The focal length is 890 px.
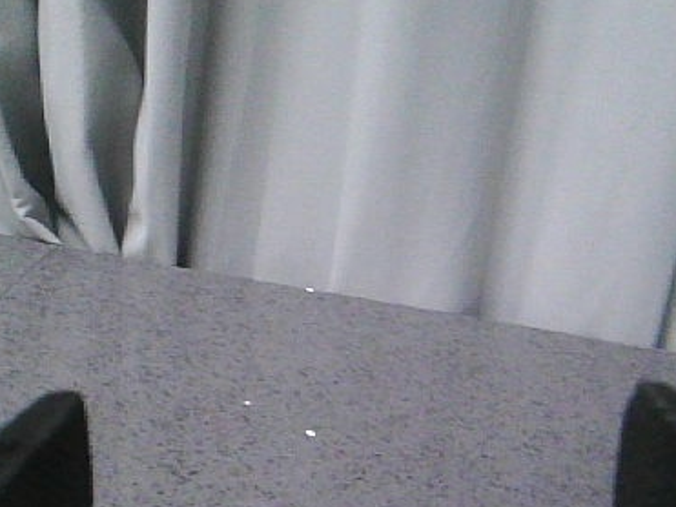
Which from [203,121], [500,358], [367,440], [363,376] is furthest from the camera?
[203,121]

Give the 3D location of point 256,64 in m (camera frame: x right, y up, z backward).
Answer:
(-0.056, 0.130, -0.609)

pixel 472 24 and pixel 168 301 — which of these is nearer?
pixel 472 24

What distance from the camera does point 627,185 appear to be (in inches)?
22.65

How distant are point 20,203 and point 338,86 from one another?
0.24 meters

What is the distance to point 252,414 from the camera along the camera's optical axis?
1.627 feet

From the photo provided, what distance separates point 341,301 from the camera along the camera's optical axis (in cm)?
62.7

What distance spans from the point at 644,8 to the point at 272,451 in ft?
1.11

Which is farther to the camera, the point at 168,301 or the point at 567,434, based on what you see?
the point at 168,301

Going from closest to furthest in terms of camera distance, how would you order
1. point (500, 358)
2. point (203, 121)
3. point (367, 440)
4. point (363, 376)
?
point (367, 440) < point (363, 376) < point (500, 358) < point (203, 121)

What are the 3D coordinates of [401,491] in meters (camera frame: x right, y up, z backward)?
(0.032, -0.118, -0.453)

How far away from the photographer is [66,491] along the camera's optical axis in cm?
10.7

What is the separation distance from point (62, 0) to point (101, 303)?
0.636 ft

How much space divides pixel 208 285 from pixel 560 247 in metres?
0.24

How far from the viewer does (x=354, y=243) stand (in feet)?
2.04

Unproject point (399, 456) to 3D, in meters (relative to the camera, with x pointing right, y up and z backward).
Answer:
(0.033, -0.107, -0.477)

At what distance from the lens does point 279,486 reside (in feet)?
1.46

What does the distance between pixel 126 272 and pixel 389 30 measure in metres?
0.25

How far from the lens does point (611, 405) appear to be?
54.6 centimetres

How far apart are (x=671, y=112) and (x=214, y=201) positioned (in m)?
0.32

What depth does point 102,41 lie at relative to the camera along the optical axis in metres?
0.58

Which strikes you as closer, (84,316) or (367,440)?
(367,440)

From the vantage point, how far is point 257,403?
1.659 ft
